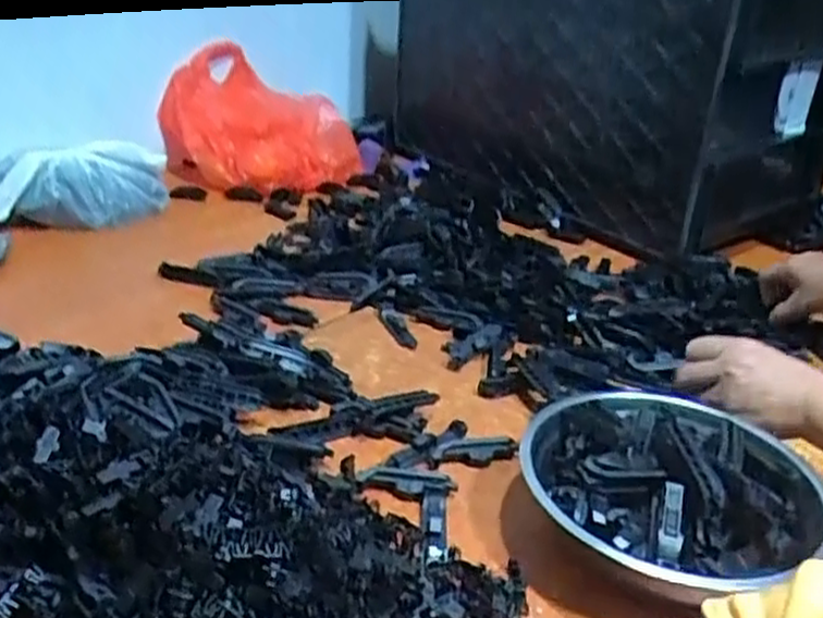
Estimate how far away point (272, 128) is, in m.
1.160
